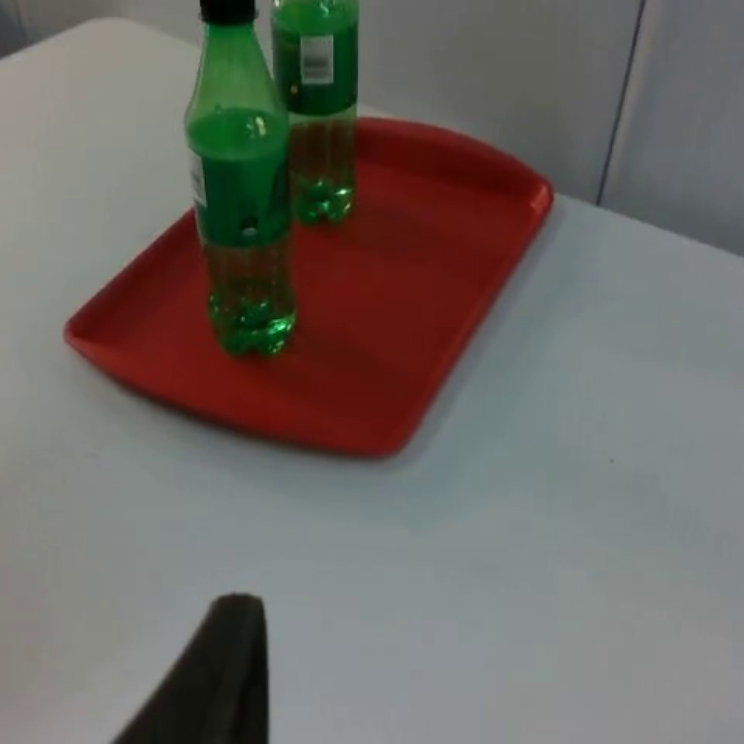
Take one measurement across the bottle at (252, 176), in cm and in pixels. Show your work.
Actual size ≈ 5.8 cm
Edge pixels: (193, 179), (289, 175)
Apparent size = sqrt((289 - 193)^2 + (179 - 175)^2) = 96 px
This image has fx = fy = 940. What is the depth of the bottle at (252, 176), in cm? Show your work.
Depth = focal length * actual size / apparent size = 940 * 5.8 / 96 = 56.8 cm
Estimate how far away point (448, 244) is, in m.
0.756
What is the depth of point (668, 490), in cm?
56.5
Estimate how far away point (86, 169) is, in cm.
86.6
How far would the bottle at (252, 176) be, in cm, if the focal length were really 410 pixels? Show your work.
Depth = focal length * actual size / apparent size = 410 * 5.8 / 96 = 24.8 cm
